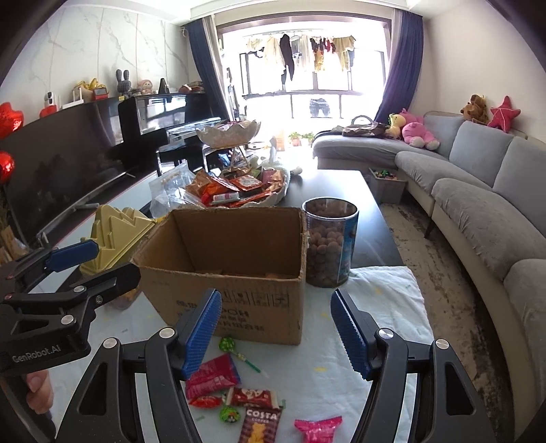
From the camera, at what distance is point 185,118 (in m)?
2.030

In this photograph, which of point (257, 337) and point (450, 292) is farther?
point (450, 292)

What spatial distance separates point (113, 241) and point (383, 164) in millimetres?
1857

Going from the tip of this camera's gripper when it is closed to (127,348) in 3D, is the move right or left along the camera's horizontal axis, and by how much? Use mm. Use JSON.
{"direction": "left", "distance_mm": 63}

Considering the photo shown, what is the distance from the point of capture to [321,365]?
248mm

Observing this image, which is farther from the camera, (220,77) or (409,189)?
(220,77)

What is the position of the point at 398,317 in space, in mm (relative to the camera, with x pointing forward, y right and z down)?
(291, 205, 138)

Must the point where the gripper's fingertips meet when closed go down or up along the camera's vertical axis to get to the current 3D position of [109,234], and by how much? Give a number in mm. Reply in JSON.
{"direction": "up", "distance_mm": 36}

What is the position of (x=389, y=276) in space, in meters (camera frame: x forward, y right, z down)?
(0.360, 0.219, 0.080)

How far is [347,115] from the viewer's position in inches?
135.52

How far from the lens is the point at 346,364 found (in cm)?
24.2

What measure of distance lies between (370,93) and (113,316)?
399.2 cm

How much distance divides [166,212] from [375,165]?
1671 mm

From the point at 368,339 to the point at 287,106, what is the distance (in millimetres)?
4348

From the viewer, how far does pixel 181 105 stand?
186.5cm

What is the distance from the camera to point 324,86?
3.187 metres

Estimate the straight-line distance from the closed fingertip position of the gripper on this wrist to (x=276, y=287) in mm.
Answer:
71

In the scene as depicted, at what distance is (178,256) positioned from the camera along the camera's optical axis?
0.363 m

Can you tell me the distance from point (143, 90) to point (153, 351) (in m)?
2.314

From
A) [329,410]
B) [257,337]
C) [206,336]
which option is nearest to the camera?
[206,336]

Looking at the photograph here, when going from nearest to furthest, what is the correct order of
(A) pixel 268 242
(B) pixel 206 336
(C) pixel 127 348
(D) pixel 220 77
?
(C) pixel 127 348 → (B) pixel 206 336 → (A) pixel 268 242 → (D) pixel 220 77

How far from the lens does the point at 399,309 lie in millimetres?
303

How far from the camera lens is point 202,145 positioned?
183.9cm

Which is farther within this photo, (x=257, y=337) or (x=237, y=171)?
(x=237, y=171)

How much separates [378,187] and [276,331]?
1506 mm

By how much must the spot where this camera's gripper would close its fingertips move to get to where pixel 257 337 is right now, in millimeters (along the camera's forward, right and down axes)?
(145, -27, 110)

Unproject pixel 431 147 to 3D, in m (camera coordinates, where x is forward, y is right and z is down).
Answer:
(1.492, 1.507, -0.847)
